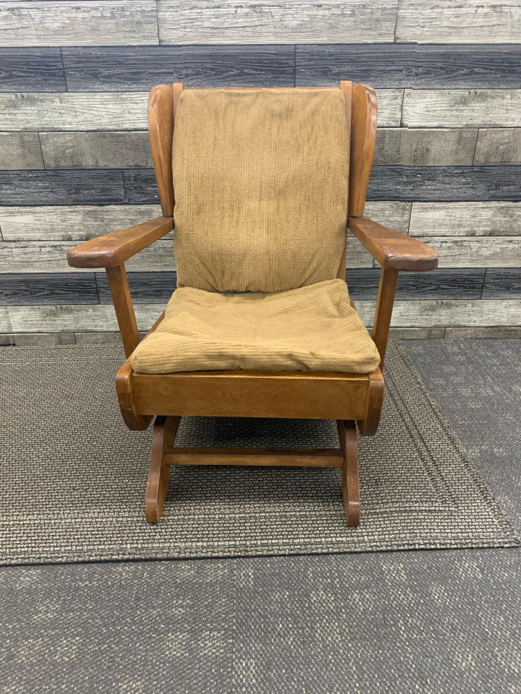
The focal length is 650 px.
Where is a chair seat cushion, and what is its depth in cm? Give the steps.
Location: (259, 333)
Edge pixels: (137, 346), (365, 329)
Apparent span = √((365 − 137)² + (346 − 329)²) = 229 px
Real span ≈ 33.4 cm
Depth = focal length × real span ÷ apparent span = 650 × 33.4 ÷ 229 = 94.8 cm
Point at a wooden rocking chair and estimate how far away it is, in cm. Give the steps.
Location: (256, 273)
Edge pixels: (242, 461), (270, 89)
Apparent span = √((270 − 242)² + (461 − 89)²) = 373 px
Real span ≈ 63.4 cm
Depth = focal length × real span ÷ apparent span = 650 × 63.4 ÷ 373 = 110.5 cm
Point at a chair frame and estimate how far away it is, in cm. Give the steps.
Location: (255, 384)
Edge pixels: (154, 522), (342, 81)
Apparent span = √((342 − 154)² + (522 − 81)²) = 479 px
Real span ≈ 67.0 cm
Depth = focal length × real span ÷ apparent span = 650 × 67.0 ÷ 479 = 90.9 cm
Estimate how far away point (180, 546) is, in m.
0.949
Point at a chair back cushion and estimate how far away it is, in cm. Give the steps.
Location: (260, 188)
Edge pixels: (245, 290), (273, 88)
Apparent span = √((273 − 245)² + (290 − 88)²) = 204 px
Real span ≈ 35.4 cm
Depth = focal length × real span ÷ apparent span = 650 × 35.4 ÷ 204 = 112.8 cm
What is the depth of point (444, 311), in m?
1.507
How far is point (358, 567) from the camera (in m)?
0.919
